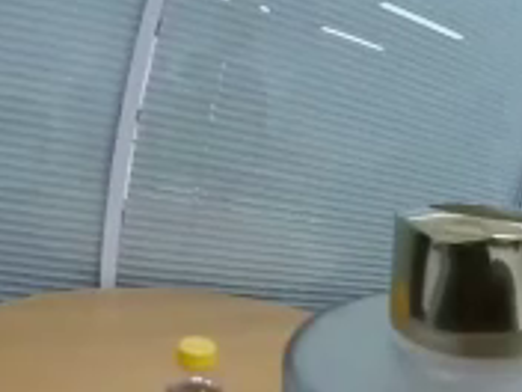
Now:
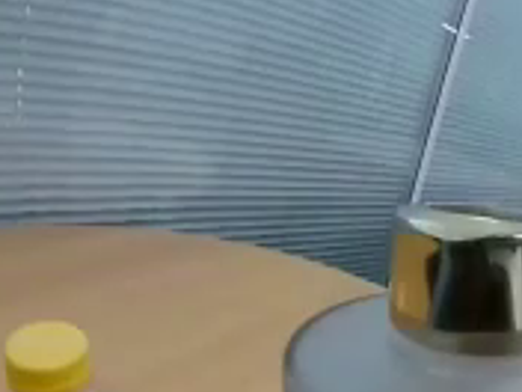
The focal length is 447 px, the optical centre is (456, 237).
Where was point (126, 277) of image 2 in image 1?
[252, 332]
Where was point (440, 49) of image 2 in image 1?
[521, 170]
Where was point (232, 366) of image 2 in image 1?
out of view
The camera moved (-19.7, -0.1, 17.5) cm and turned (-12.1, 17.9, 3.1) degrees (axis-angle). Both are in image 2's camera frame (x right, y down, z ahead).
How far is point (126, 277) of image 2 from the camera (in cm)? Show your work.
Same point in image 1: (252, 332)
Lens distortion: too large to triangulate
Depth by eye ~ 51.4 cm
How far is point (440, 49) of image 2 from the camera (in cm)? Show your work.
Same point in image 1: (521, 170)
Lens distortion: too large to triangulate
Depth by eye ~ 111.0 cm
